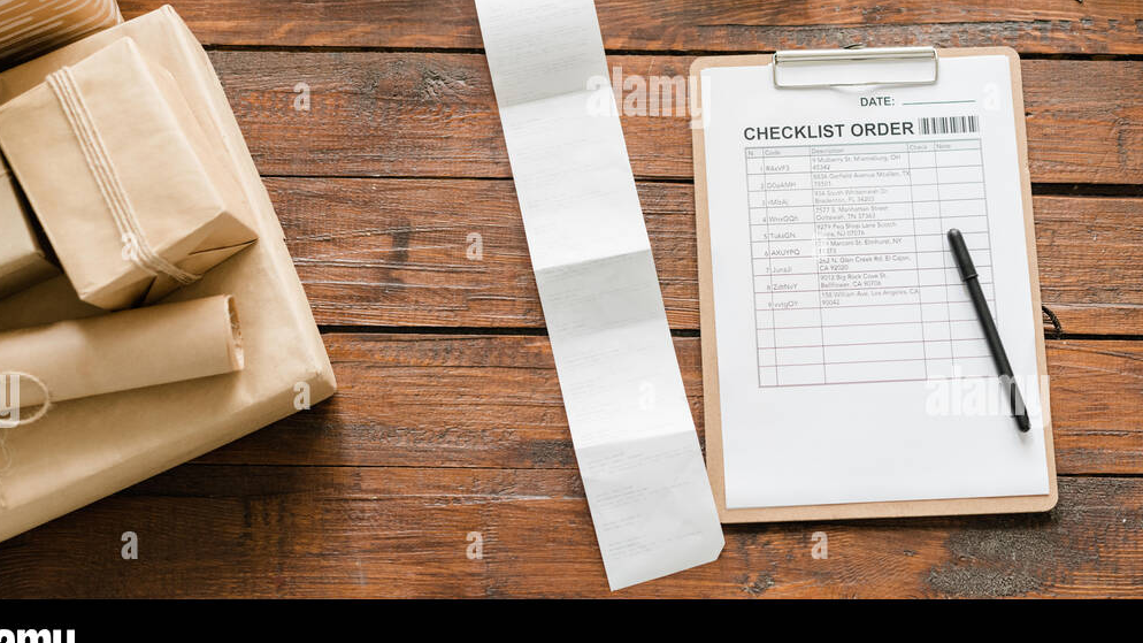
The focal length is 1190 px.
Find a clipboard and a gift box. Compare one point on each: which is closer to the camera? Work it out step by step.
Clipboard: at (857, 78), depth ≈ 80.3 cm
Gift box: at (121, 177), depth ≈ 66.1 cm
Compare the depths: 66.1 < 80.3
Closer: gift box
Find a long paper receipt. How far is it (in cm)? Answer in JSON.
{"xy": [597, 265], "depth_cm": 78.0}
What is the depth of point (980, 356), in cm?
78.0
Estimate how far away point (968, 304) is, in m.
0.786
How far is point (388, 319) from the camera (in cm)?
78.3
